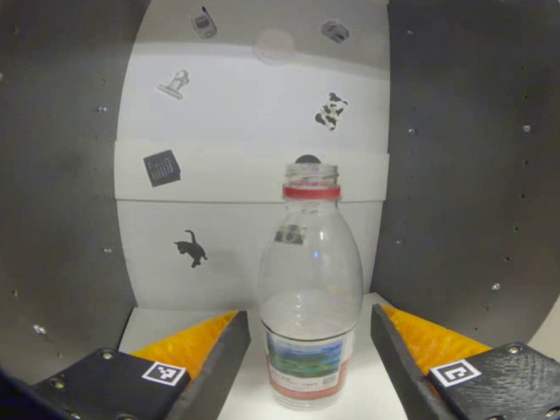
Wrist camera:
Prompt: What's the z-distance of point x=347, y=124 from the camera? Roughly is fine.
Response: 34 centimeters

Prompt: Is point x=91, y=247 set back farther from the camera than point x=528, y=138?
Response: Yes

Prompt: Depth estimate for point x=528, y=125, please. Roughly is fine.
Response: 14 centimeters

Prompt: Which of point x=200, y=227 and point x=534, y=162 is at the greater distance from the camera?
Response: Point x=200, y=227

